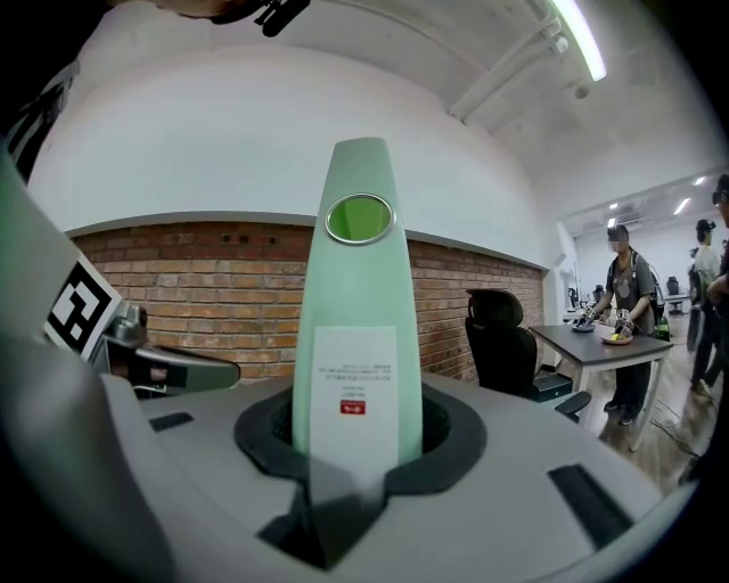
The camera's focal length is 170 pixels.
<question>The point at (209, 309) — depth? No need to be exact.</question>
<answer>The camera is 53 cm from the point at (209, 309).</answer>
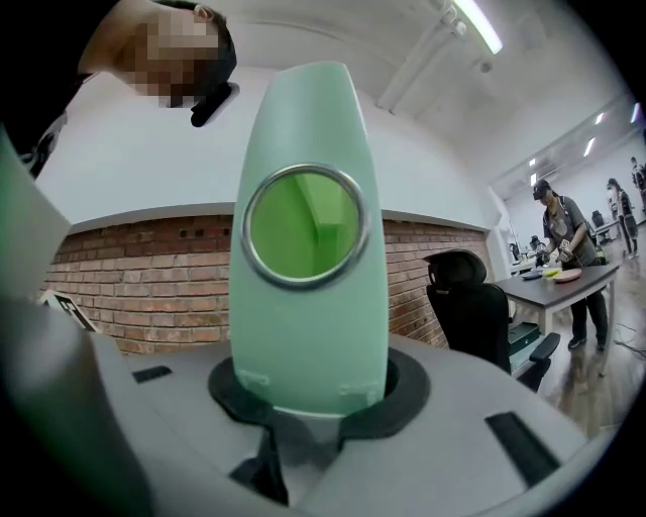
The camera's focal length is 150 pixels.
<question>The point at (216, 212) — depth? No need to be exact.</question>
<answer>The camera is 52 cm from the point at (216, 212).</answer>
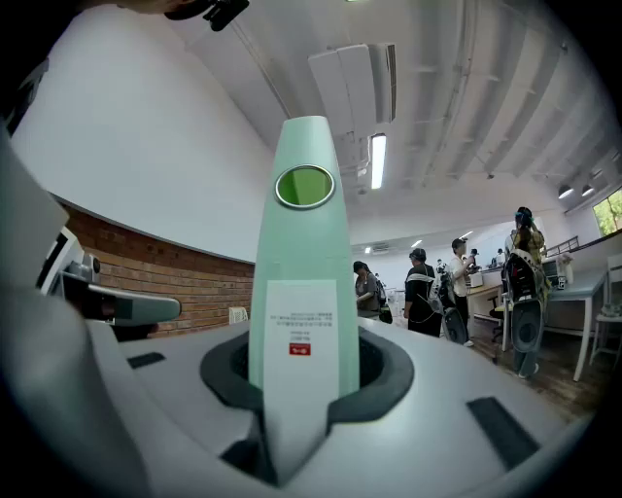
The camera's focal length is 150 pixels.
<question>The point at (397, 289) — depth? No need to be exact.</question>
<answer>The camera is 489 cm from the point at (397, 289).</answer>
